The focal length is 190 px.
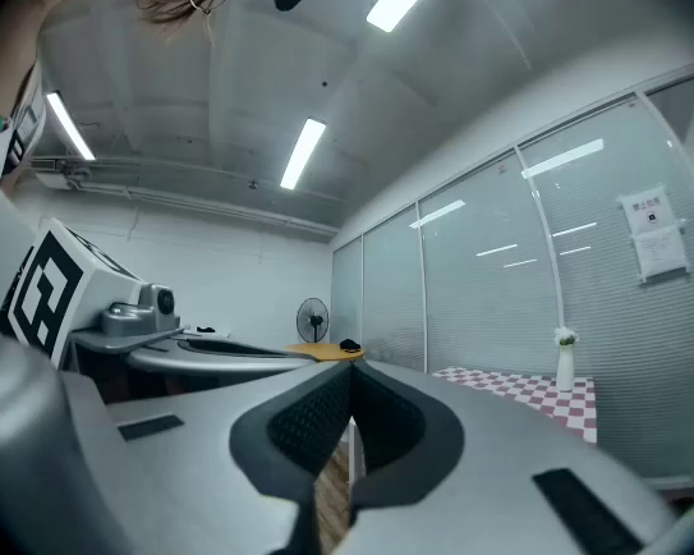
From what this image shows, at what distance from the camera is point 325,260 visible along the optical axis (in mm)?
3869

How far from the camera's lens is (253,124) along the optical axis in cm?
217.6

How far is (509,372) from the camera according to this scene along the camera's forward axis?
38.41 inches

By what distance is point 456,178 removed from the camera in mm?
1477

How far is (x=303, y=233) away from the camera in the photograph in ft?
12.48

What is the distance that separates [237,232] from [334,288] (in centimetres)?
209.3

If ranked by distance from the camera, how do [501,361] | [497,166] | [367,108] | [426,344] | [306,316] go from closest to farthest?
[501,361], [497,166], [426,344], [367,108], [306,316]

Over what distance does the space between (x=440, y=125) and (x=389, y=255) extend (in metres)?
1.61

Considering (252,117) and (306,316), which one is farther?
(306,316)

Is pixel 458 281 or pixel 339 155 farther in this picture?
pixel 339 155

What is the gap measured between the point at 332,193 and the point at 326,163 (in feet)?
2.58

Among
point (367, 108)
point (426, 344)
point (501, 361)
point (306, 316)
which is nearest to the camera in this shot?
point (501, 361)

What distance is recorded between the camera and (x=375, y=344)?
7.620ft

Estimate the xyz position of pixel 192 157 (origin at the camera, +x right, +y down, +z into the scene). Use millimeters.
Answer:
(-2840, -2122, 2628)

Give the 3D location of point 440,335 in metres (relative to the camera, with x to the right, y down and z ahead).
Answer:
(0.802, 0.511, 1.533)

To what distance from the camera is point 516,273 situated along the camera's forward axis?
3.383ft

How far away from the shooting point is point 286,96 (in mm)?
1804

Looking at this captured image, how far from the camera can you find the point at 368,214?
2.76m

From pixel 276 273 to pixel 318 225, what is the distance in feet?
3.81

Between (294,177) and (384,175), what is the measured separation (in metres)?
1.24

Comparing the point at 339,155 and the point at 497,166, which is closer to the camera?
the point at 497,166

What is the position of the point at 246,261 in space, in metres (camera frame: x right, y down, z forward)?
(-1.813, -0.275, 3.258)

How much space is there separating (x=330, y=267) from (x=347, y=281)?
0.85m
